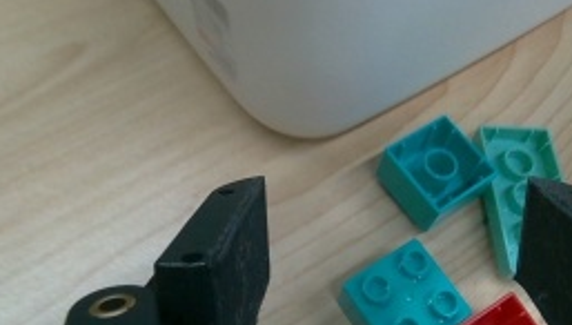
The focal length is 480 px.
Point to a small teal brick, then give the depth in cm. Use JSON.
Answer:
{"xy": [432, 172], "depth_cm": 18.3}

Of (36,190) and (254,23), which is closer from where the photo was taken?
(254,23)

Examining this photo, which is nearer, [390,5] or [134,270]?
[390,5]

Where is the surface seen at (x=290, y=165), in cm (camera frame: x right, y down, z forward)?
(0.2, 0.2, 19.7)

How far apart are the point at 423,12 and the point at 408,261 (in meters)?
0.081

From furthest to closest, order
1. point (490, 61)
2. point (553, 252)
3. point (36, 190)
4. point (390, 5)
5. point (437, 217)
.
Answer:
point (490, 61) → point (36, 190) → point (437, 217) → point (390, 5) → point (553, 252)

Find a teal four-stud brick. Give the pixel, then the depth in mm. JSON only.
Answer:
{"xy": [403, 306], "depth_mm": 150}

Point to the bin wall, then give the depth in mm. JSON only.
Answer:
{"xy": [354, 21], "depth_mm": 137}

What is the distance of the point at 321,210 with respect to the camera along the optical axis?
0.187 metres

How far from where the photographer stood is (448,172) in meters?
0.178

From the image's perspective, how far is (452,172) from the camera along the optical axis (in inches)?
6.91

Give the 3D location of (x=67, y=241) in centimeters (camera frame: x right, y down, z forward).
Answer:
(-7.6, 2.8, 17.8)

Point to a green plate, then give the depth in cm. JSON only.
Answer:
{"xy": [515, 188], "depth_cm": 18.1}

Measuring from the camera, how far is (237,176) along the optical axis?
0.194 meters

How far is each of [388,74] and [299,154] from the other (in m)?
0.050

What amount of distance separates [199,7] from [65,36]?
0.087 metres

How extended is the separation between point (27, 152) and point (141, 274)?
0.068m

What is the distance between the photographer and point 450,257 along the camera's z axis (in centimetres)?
17.9

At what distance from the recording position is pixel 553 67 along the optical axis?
23.2 centimetres

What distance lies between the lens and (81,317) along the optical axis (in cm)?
6.9

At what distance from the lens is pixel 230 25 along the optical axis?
15.5 cm
